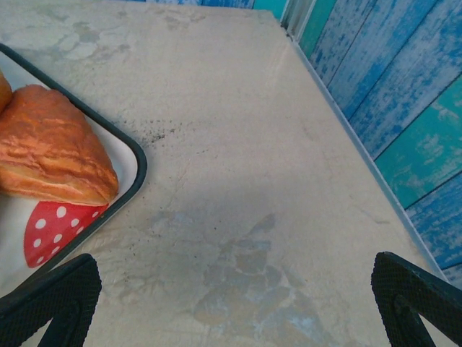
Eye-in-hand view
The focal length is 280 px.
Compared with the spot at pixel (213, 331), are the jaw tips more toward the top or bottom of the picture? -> Top.
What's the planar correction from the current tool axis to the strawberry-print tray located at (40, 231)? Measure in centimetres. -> Left: 15.4 centimeters and down: 7.2 centimeters.
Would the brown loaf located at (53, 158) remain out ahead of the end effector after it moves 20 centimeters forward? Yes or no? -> No.
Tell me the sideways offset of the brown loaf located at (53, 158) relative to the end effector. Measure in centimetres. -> Left: 14.0 centimeters.
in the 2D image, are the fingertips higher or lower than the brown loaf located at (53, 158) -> Lower.
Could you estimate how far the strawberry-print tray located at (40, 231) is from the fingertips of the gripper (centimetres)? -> 19.8 centimeters.
